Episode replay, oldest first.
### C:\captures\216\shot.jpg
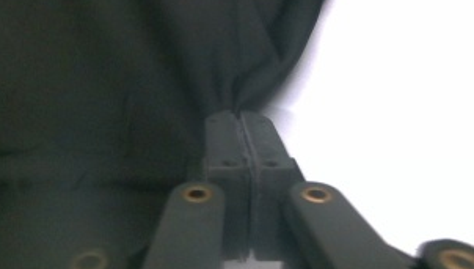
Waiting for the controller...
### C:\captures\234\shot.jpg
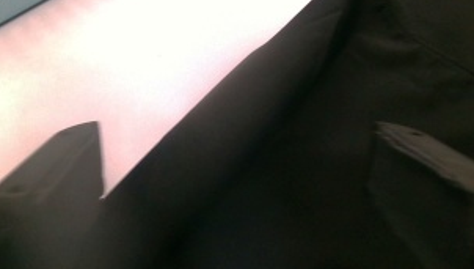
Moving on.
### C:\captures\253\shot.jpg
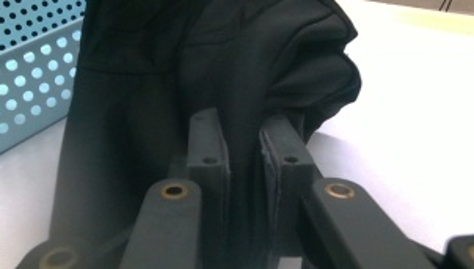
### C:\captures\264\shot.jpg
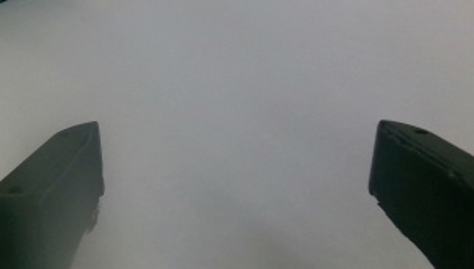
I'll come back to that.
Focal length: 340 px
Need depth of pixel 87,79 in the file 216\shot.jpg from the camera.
Roughly 14.8 cm
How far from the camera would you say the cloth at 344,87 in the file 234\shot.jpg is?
Roughly 17.4 cm
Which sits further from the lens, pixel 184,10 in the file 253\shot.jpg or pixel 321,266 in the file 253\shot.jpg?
Pixel 184,10 in the file 253\shot.jpg
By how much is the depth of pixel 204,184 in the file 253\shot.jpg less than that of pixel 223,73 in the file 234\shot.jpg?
10.9 cm
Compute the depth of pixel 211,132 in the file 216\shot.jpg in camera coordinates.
Roughly 9.3 cm
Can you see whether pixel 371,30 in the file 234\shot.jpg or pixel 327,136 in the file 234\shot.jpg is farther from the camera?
Pixel 371,30 in the file 234\shot.jpg
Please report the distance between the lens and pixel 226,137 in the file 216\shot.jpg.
Roughly 9.0 cm
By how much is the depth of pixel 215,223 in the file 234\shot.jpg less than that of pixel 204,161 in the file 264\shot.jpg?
5.9 cm
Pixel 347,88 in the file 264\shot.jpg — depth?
Roughly 21.5 cm
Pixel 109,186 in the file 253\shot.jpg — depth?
Roughly 14.4 cm
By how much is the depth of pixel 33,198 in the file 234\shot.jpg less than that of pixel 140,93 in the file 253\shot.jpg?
9.0 cm
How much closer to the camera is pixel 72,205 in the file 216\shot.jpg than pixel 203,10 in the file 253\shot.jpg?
2.8 cm
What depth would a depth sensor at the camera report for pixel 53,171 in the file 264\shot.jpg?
Roughly 7.0 cm
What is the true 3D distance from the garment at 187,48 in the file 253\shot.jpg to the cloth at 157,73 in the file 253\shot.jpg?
Roughly 1.8 cm
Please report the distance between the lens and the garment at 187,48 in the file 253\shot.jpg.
Roughly 15.0 cm
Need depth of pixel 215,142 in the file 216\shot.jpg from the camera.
Roughly 8.8 cm
